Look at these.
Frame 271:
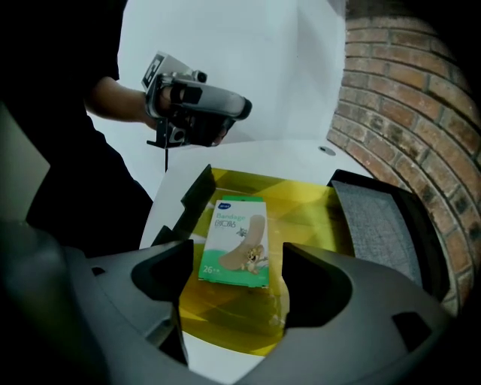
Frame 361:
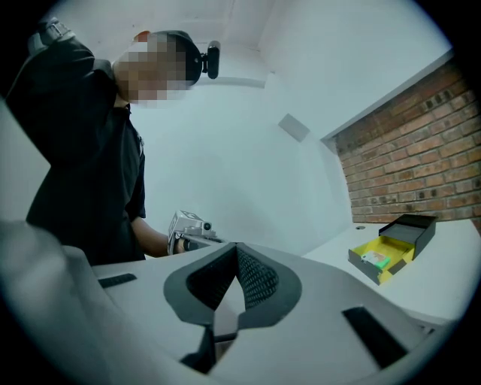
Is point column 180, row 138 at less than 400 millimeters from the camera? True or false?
False.
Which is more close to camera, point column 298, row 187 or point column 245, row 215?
point column 245, row 215
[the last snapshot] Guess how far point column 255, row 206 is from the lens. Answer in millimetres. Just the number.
675
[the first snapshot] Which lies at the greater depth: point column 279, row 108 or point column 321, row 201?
point column 279, row 108
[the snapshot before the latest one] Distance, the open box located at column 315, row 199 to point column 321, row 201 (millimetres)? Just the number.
11
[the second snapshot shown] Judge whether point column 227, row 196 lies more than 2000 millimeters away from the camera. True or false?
False.
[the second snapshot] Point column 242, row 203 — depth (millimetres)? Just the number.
662
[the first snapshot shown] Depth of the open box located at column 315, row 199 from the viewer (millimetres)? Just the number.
163
